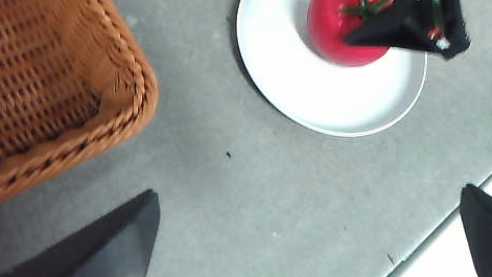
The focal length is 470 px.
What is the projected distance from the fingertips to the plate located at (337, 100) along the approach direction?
around 294 mm

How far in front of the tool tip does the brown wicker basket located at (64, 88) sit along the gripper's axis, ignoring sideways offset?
around 224 mm

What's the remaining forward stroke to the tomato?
around 296 mm

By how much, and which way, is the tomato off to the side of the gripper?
21 mm right

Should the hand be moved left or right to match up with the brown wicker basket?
left

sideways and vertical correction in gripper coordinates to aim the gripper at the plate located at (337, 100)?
23 mm right / 92 mm down

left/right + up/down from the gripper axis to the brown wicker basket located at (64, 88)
184 mm left / 54 mm down

